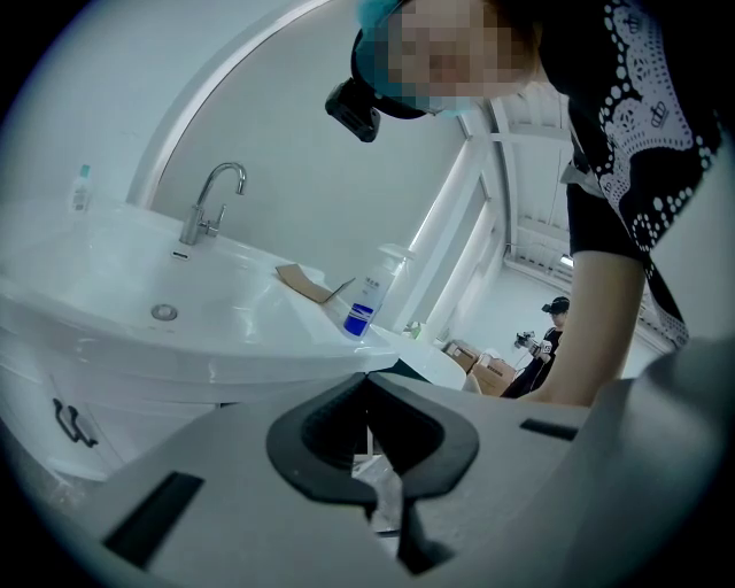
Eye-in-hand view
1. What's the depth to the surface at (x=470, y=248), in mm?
2046 mm.
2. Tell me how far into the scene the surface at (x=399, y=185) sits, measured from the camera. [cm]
103.3 cm.
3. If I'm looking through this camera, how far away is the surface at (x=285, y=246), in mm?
785 mm.
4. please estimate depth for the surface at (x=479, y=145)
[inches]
46.2 in.
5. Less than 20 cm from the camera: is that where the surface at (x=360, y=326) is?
No.
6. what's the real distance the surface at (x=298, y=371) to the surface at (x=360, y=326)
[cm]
19.2 cm.
